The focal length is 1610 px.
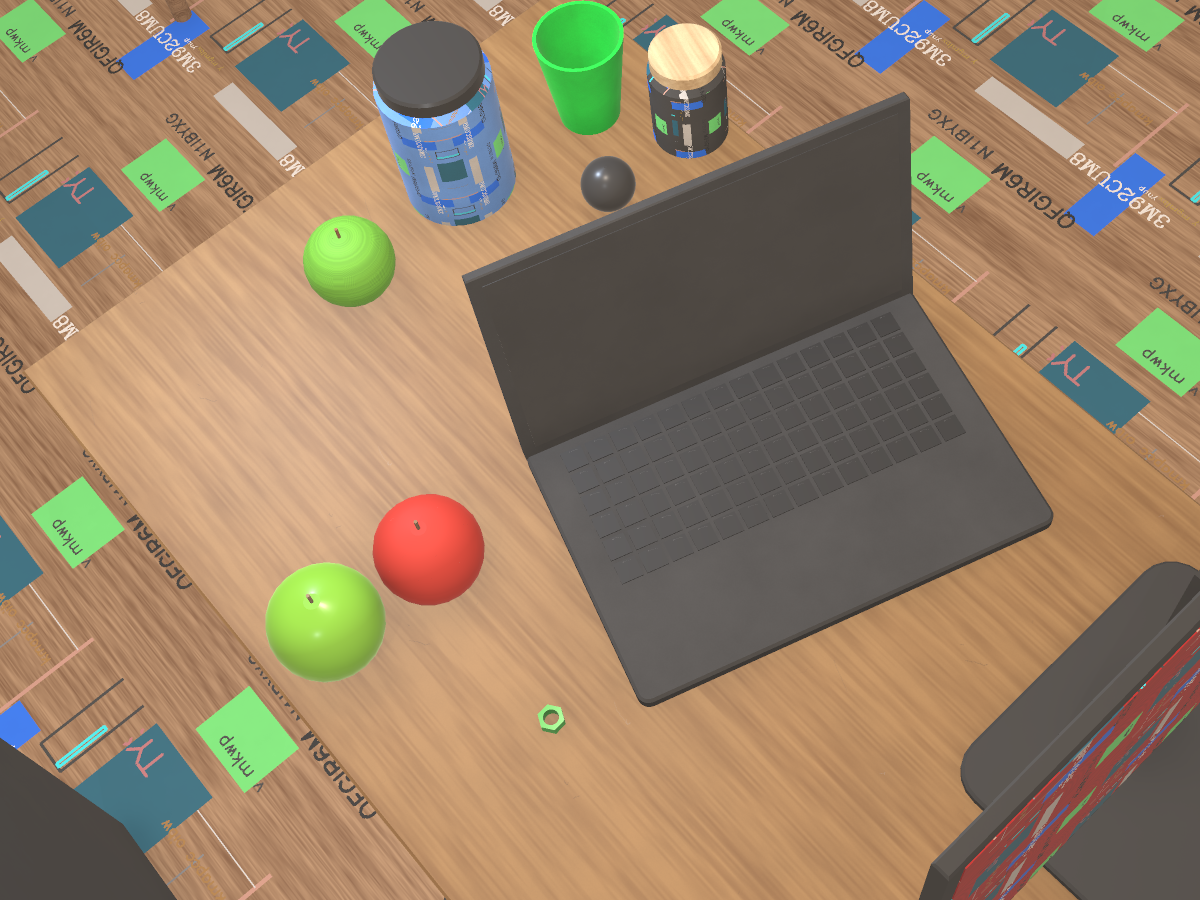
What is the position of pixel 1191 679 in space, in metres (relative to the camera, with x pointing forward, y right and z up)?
(0.716, 0.263, -0.102)

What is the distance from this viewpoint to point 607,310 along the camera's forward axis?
1.069m

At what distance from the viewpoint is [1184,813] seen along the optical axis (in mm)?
993

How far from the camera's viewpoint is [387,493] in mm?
1163

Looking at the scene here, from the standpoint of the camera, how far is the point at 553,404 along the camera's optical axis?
111.9cm

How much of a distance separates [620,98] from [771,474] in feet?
1.158

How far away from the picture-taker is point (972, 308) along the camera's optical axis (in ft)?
6.830

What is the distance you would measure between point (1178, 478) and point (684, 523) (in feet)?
3.437

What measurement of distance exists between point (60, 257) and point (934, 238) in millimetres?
1210

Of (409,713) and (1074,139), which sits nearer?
(409,713)

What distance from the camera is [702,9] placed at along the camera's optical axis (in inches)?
92.94

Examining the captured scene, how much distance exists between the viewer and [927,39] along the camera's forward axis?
90.26 inches

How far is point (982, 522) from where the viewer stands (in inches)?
43.03

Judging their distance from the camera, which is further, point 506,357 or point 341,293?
point 341,293

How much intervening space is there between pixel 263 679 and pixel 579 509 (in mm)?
935

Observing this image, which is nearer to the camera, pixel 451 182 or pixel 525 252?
pixel 525 252

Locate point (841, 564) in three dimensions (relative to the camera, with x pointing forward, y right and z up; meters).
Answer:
(1.089, 0.163, -0.077)
